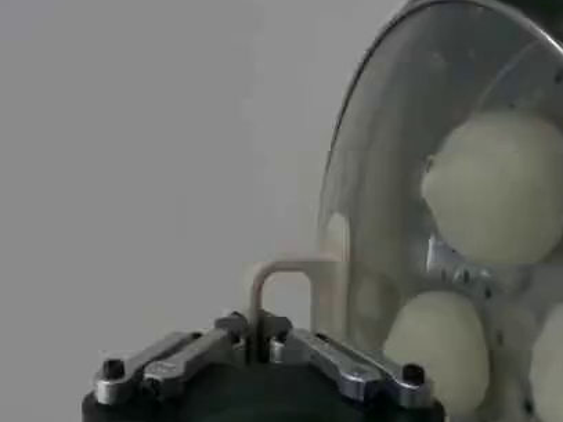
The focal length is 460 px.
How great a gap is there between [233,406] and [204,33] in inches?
16.64

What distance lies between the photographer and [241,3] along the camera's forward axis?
46.7 centimetres

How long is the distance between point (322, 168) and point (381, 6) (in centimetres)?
18.1

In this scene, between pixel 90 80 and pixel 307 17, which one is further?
pixel 307 17

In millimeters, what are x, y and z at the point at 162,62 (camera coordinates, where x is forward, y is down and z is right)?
(455, -152, -123)

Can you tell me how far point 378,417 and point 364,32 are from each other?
1.458 feet

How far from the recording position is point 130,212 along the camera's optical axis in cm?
45.3

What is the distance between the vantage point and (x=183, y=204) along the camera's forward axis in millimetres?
462

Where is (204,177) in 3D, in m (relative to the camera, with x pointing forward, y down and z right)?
(0.465, -0.034, -0.081)

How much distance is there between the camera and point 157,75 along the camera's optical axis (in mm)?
454

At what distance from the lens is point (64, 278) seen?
442 millimetres

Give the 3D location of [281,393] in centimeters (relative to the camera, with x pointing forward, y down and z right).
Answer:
(12.3, 4.9, 0.0)

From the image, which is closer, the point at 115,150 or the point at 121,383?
the point at 121,383

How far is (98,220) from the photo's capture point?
447mm

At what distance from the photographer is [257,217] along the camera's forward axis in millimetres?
477

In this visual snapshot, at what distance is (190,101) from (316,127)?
0.133 m

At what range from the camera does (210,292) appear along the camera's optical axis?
471 millimetres

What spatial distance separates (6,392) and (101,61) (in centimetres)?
35.1

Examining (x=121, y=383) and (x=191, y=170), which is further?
(x=191, y=170)

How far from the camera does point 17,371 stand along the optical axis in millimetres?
436

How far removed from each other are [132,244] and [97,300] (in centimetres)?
6.8
